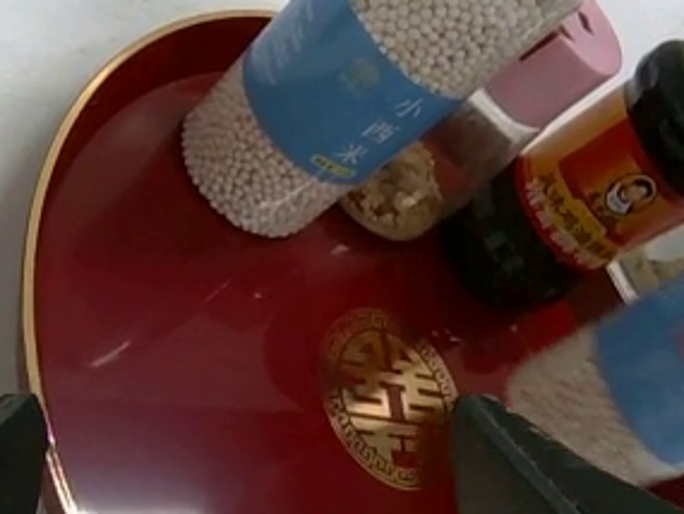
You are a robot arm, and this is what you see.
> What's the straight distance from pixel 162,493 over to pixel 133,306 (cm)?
~5.9 centimetres
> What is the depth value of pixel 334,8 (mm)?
I'd say 272 millimetres.
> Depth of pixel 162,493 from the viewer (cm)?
Its depth is about 26.1 centimetres.
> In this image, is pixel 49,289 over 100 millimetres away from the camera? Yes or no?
yes
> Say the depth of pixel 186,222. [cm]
Approximately 31.5 centimetres.
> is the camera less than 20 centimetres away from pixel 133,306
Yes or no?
no
